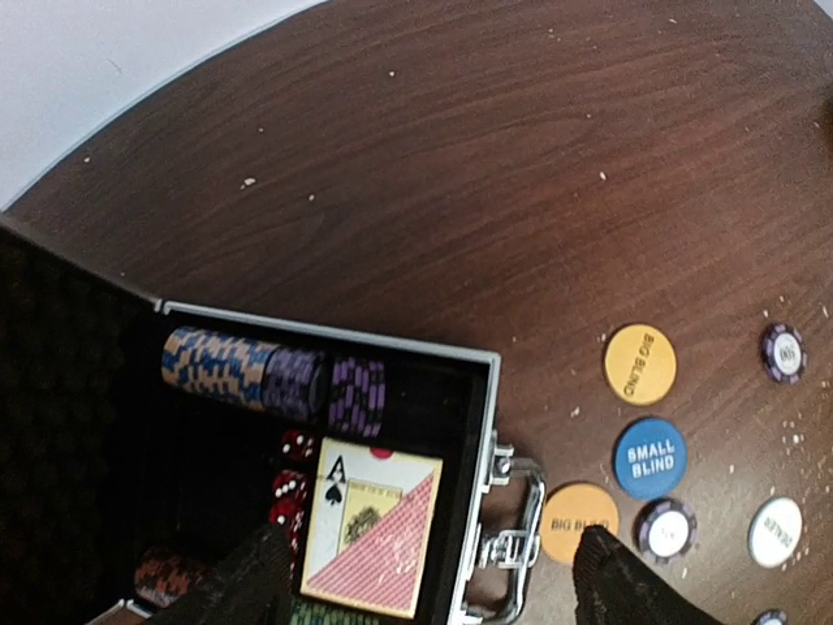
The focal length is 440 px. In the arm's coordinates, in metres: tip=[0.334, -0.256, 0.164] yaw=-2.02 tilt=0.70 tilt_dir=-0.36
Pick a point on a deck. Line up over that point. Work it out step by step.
Deck: pixel (372, 527)
Where the gripper would land: (449, 494)
Offset right in the picture ≈ -0.040 m
Offset up in the picture ≈ -0.019 m
Picture right, in the arm's axes = (cos(yaw), sin(yaw)) = (cos(-2.02), sin(-2.02)) = (-0.434, -0.901)
Picture up, in the arm's axes = (-sin(yaw), cos(yaw)) = (0.901, -0.434)
Move = offset right * picture right + offset up * picture up = -0.040 * (-0.434, -0.901) + (-0.019) * (0.901, -0.434) = (0.000, 0.044) m
Target = tip + move = (0.334, -0.256) + (0.000, 0.044) = (0.334, -0.212) m
Length of the move = sqrt(0.000^2 + 0.044^2) = 0.044 m
Lined up to begin with (within 0.02 m)? 0.044 >= 0.02, so no
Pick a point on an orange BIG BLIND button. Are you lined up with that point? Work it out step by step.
Orange BIG BLIND button: pixel (641, 363)
Where the gripper would land: (449, 494)
Offset right in the picture ≈ 0.114 m
Offset up in the picture ≈ 0.069 m
Picture right, in the arm's axes = (cos(yaw), sin(yaw)) = (cos(-2.02), sin(-2.02)) = (-0.434, -0.901)
Picture up, in the arm's axes = (-sin(yaw), cos(yaw)) = (0.901, -0.434)
Move = offset right * picture right + offset up * picture up = 0.114 * (-0.434, -0.901) + 0.069 * (0.901, -0.434) = (0.013, -0.133) m
Target = tip + move = (0.334, -0.256) + (0.013, -0.133) = (0.347, -0.389) m
Length of the move = sqrt(0.013^2 + (-0.133)^2) = 0.134 m
Lined up (within 0.02 m)? 0.134 >= 0.02, so no
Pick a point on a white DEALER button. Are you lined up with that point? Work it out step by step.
White DEALER button: pixel (776, 531)
Where the gripper would land: (449, 494)
Offset right in the picture ≈ 0.222 m
Offset up in the picture ≈ -0.050 m
Picture right, in the arm's axes = (cos(yaw), sin(yaw)) = (cos(-2.02), sin(-2.02)) = (-0.434, -0.901)
Picture up, in the arm's axes = (-sin(yaw), cos(yaw)) = (0.901, -0.434)
Move = offset right * picture right + offset up * picture up = 0.222 * (-0.434, -0.901) + (-0.050) * (0.901, -0.434) = (-0.141, -0.178) m
Target = tip + move = (0.334, -0.256) + (-0.141, -0.178) = (0.193, -0.434) m
Length of the move = sqrt((-0.141)^2 + (-0.178)^2) = 0.227 m
Lined up (within 0.02 m)? 0.227 >= 0.02, so no
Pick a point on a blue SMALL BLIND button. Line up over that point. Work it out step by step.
Blue SMALL BLIND button: pixel (648, 458)
Where the gripper would land: (449, 494)
Offset right in the picture ≈ 0.117 m
Offset up in the picture ≈ 0.012 m
Picture right, in the arm's axes = (cos(yaw), sin(yaw)) = (cos(-2.02), sin(-2.02)) = (-0.434, -0.901)
Picture up, in the arm's axes = (-sin(yaw), cos(yaw)) = (0.901, -0.434)
Move = offset right * picture right + offset up * picture up = 0.117 * (-0.434, -0.901) + 0.012 * (0.901, -0.434) = (-0.040, -0.111) m
Target = tip + move = (0.334, -0.256) + (-0.040, -0.111) = (0.294, -0.367) m
Length of the move = sqrt((-0.040)^2 + (-0.111)^2) = 0.118 m
Lined up to begin with (within 0.02 m)? 0.118 >= 0.02, so no
